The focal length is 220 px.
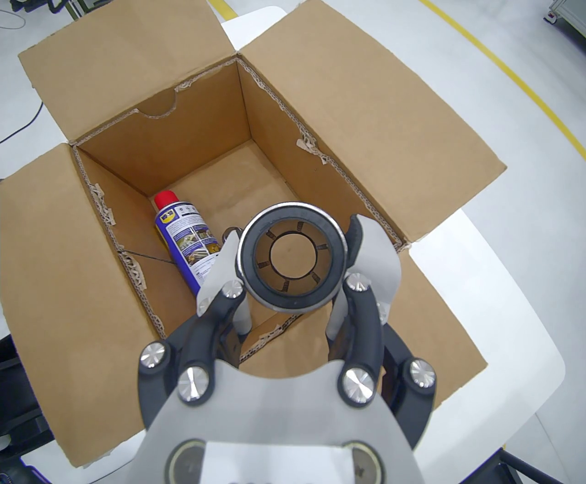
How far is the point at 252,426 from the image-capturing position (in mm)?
51

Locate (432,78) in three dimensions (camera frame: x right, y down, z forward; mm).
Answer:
(979, -1057, 1369)

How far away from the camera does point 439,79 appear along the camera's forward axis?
1.368 meters

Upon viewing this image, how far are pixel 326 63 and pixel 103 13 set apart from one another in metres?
0.271

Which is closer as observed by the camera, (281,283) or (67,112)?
(281,283)

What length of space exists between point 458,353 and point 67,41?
52.3cm

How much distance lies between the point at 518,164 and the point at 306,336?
1780 millimetres

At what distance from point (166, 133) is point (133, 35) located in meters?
0.115

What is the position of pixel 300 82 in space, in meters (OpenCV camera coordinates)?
(0.015, -0.174, 0.241)

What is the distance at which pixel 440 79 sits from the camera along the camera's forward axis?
1371 millimetres

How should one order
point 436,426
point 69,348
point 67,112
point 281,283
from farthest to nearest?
point 436,426
point 67,112
point 69,348
point 281,283

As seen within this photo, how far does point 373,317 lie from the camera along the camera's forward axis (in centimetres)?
7.6

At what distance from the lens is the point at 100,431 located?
160 millimetres

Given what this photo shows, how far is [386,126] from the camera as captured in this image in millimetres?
217

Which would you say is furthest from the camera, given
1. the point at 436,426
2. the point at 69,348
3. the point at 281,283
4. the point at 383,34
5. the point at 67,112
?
the point at 383,34

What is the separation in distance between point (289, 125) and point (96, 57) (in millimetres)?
239

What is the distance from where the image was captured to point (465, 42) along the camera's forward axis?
4.903 feet

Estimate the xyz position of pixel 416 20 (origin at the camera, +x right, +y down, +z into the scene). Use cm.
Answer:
(103.0, -170.2, 155.2)

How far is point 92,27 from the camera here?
0.727 feet

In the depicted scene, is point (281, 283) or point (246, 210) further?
point (246, 210)

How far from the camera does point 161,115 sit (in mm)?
276

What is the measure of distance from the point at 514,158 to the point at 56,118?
6.383 ft
